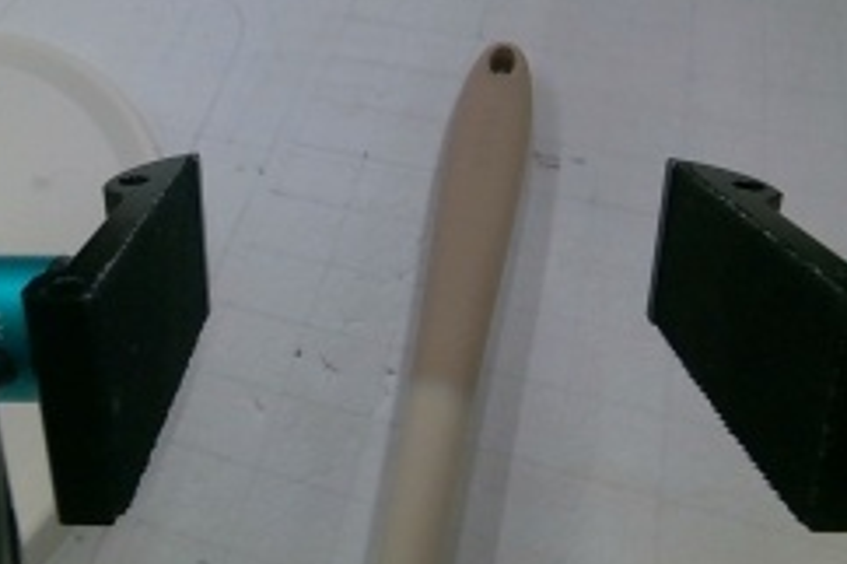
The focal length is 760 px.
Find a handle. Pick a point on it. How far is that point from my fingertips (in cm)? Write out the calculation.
Where the fingertips would meet: pixel (422, 222), depth ~ 11.4 cm
Handle: pixel (481, 208), depth ~ 20.9 cm
Ahead = object depth - fingertip depth = 20.9 - 11.4 = 9.5 cm
Right of the fingertips ~ 2.4 cm
Down from the fingertips ~ 0.3 cm
Distance = sqrt(ahead**2 + right**2 + down**2) = sqrt(9.5**2 + 2.4**2 + 0.3**2) = 9.8 cm
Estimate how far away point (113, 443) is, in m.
0.075
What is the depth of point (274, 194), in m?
0.236
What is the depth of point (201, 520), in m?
0.182
